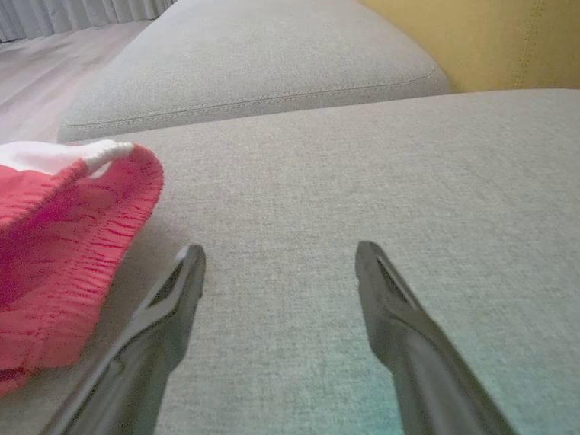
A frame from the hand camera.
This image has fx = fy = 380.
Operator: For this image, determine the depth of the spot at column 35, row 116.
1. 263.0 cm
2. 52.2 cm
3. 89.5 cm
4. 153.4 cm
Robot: 4.
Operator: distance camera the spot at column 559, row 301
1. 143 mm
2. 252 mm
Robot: 1.
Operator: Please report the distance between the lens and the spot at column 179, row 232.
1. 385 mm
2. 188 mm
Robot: 2.
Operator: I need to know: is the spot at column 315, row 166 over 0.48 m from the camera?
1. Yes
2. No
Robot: 2.
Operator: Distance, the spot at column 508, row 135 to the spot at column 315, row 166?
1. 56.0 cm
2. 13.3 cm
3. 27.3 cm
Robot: 2.
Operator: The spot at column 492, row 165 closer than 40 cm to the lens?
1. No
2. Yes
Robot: 2.
